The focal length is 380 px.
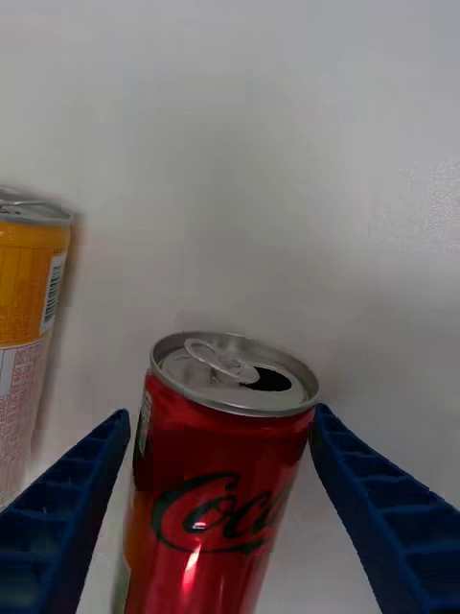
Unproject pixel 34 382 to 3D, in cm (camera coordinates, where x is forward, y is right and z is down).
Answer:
(14.8, -7.7, 2.9)

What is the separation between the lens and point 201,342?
0.13 meters

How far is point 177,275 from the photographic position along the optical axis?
0.472 ft

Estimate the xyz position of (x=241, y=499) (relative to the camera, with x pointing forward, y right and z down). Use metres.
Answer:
(0.098, 0.003, 0.050)

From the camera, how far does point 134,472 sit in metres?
0.12

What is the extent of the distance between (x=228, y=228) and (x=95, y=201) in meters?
0.06

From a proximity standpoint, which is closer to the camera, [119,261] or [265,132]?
[265,132]

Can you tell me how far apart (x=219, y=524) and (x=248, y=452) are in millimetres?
23

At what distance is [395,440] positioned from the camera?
0.433 feet

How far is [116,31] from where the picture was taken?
13.2 cm

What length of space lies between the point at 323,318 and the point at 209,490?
0.07 meters

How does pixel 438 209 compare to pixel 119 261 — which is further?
pixel 119 261

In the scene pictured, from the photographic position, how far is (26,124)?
0.15 meters

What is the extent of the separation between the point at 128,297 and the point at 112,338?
0.02 meters

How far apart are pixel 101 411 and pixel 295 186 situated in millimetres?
125

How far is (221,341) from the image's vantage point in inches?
5.39

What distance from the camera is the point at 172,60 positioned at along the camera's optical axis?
0.420ft

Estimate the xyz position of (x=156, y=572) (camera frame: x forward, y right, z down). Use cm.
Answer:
(10.7, -2.1, 7.6)

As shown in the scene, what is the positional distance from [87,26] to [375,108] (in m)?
0.11

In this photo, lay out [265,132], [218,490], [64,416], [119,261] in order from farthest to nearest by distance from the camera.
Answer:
[64,416], [119,261], [265,132], [218,490]

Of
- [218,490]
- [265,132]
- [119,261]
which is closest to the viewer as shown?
[218,490]

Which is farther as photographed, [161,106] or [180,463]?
[161,106]

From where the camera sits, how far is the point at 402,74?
0.359 ft
